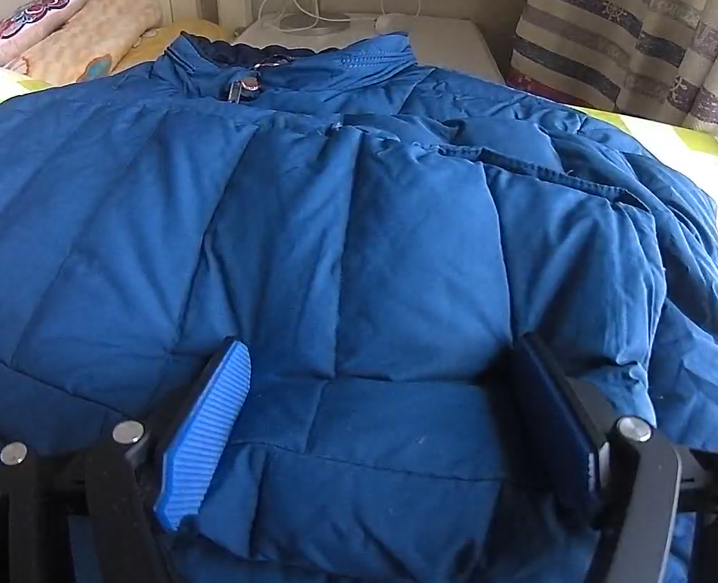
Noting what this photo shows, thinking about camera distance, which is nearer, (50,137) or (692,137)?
(50,137)

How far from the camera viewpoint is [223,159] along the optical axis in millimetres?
147

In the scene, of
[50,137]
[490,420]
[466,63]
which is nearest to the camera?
[490,420]

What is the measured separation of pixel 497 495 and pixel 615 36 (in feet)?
2.222

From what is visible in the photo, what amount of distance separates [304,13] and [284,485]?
3.219 feet

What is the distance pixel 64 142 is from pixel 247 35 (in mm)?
748

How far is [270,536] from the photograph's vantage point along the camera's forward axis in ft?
0.271

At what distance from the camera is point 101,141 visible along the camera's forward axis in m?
0.163

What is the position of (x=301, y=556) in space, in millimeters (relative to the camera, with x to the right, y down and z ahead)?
(-13, 57, 81)

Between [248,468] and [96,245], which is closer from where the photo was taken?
[248,468]

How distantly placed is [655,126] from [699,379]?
265 millimetres

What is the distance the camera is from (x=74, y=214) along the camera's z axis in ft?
0.446

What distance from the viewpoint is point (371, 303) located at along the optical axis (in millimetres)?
111

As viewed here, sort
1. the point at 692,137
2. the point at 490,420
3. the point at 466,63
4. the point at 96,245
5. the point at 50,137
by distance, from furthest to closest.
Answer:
the point at 466,63 > the point at 692,137 > the point at 50,137 > the point at 96,245 > the point at 490,420

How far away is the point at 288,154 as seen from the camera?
0.142 meters

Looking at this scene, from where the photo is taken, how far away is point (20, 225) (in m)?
0.132

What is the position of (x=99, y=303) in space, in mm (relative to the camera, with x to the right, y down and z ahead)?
(-78, 6, 115)

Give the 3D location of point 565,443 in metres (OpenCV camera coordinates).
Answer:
(0.040, 0.031, 0.076)

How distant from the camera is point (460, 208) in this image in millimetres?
124

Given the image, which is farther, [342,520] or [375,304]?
[375,304]

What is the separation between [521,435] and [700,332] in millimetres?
75

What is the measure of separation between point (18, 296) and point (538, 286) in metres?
0.164

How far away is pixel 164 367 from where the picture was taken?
0.354ft
